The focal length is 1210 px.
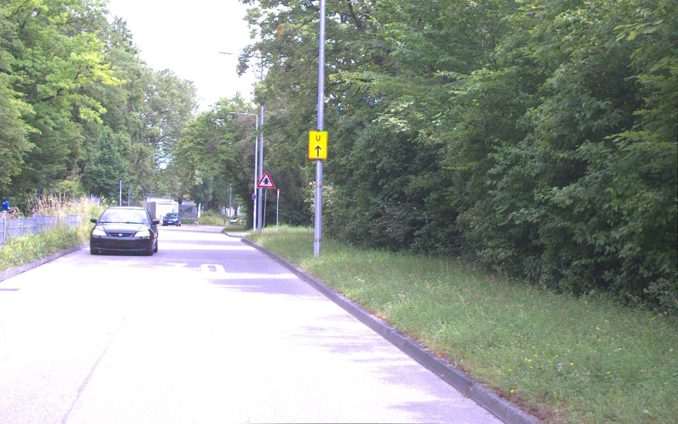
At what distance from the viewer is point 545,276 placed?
1836cm

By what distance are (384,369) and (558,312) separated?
112 inches

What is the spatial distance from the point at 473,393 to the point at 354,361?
218cm

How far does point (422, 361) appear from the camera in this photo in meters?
11.6

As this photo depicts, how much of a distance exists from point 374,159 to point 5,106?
29.7 meters

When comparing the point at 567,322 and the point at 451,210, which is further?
the point at 451,210

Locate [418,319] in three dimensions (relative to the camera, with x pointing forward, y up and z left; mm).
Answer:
(13459, -1239, -908)

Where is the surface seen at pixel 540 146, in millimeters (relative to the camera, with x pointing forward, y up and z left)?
(16590, 839, -2794)

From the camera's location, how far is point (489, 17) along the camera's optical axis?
2094 centimetres

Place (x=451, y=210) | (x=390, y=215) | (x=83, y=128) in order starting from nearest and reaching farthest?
1. (x=451, y=210)
2. (x=390, y=215)
3. (x=83, y=128)

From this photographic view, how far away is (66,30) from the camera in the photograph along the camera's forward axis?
67.8 meters

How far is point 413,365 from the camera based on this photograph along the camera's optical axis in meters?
11.3

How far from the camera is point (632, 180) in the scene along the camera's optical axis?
44.8 feet

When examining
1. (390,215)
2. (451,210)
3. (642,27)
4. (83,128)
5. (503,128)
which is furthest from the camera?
(83,128)

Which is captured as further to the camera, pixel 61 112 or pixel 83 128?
pixel 83 128

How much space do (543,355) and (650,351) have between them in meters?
1.14

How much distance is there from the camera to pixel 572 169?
49.4 ft

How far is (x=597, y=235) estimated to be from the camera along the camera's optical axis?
1495 cm

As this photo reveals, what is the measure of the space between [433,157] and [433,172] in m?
0.37

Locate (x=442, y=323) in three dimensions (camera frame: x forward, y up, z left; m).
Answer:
(12.53, -1.19, -1.10)

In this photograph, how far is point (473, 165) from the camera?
70.1 ft

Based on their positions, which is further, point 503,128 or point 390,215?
point 390,215

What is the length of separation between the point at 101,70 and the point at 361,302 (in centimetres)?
5335
